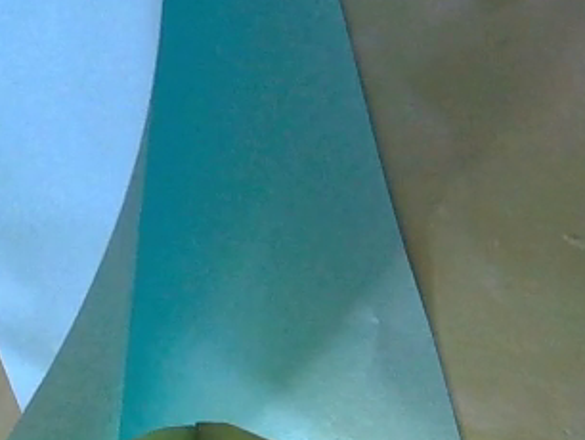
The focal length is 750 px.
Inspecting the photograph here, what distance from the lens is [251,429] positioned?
10.7 centimetres

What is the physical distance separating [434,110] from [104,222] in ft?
0.19

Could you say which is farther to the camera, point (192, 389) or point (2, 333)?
point (2, 333)

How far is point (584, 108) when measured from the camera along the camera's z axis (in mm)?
68

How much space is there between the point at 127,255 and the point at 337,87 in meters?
0.05

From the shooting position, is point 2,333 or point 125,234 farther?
point 2,333

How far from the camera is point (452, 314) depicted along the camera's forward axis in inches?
3.31

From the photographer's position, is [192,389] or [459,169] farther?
[192,389]

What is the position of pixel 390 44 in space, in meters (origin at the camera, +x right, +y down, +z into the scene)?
(0.010, -0.017, 0.075)

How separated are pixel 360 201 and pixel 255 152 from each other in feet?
0.05

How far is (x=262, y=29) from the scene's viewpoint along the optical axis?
0.267ft

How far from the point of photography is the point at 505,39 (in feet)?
0.23

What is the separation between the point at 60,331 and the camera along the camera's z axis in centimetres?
13.6

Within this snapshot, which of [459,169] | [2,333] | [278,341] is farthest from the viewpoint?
[2,333]

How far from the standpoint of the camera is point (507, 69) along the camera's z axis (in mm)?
70

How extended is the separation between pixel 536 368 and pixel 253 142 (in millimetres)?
39

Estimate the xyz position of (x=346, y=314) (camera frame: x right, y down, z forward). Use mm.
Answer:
(6, 11, 91)

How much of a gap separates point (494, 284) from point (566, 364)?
0.40 inches

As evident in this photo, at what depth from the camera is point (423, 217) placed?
0.266 ft

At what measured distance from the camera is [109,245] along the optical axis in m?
0.12

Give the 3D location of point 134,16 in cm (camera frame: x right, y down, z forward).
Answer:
(-2.0, -2.6, 9.2)

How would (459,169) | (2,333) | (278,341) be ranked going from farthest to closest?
(2,333)
(278,341)
(459,169)
